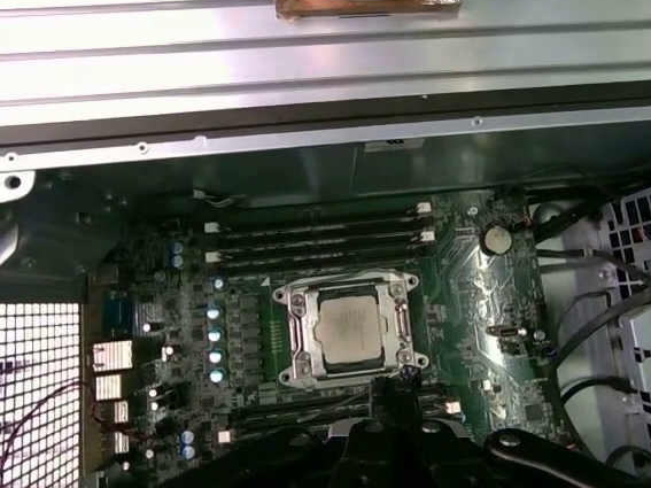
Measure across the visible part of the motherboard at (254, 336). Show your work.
True span: about 30.2 cm
Edge pixels: (94, 354), (543, 304)
Span in pixels = sqrt((543 - 94)^2 + (354 - 304)^2) = 452 px
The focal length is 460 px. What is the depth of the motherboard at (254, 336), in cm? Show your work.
Depth = focal length * true span / span in pixels = 460 * 30.2 / 452 = 30.7 cm
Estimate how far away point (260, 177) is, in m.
0.269
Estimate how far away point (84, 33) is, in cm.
37.2
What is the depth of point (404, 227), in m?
0.332
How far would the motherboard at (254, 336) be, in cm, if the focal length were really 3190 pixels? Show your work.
Depth = focal length * true span / span in pixels = 3190 * 30.2 / 452 = 213.1 cm
